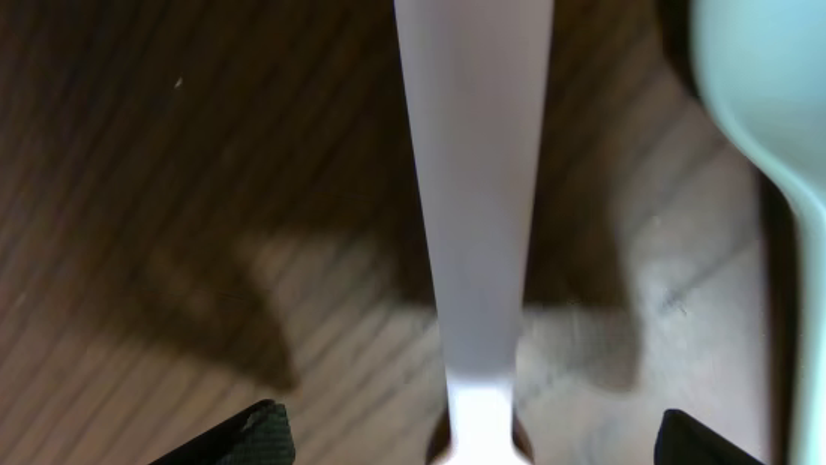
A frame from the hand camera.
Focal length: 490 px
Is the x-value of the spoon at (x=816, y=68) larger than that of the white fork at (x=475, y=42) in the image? yes
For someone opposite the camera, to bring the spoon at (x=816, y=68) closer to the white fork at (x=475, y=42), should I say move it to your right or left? right
